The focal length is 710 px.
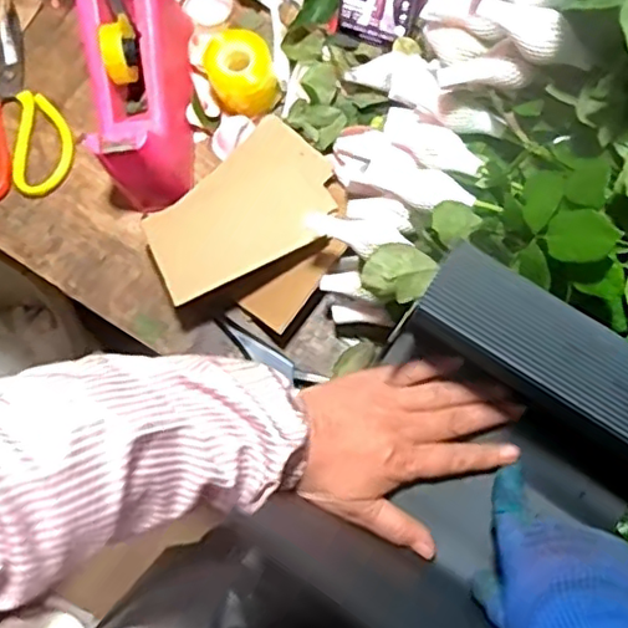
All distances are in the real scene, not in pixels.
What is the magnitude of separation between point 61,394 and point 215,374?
0.316 feet

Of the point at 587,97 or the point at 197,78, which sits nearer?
the point at 587,97

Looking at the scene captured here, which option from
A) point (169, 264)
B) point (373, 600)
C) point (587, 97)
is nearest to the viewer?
point (587, 97)

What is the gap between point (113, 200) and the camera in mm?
675

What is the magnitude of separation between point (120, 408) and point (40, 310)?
1.094m

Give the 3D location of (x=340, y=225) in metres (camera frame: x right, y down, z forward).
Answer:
(0.021, -0.068, 0.539)

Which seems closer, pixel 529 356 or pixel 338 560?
pixel 529 356

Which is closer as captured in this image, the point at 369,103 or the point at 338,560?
the point at 338,560

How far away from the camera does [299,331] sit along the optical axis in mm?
642

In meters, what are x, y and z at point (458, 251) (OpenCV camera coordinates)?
(0.094, -0.040, 0.452)

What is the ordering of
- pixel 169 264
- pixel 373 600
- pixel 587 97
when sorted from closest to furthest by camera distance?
pixel 587 97, pixel 373 600, pixel 169 264

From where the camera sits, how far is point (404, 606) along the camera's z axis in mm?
500

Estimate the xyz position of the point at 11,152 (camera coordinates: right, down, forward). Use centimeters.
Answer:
(-27.5, -15.1, 67.9)

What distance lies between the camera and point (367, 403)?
0.520 meters

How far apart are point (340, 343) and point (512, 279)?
219mm

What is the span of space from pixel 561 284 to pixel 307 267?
0.770ft

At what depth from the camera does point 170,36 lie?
0.646m

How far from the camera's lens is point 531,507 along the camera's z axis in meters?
0.502

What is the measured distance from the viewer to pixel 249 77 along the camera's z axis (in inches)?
25.03

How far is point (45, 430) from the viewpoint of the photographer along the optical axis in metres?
0.378

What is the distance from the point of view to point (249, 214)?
2.030 ft

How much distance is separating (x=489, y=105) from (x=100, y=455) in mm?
335

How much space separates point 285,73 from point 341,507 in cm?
40.0
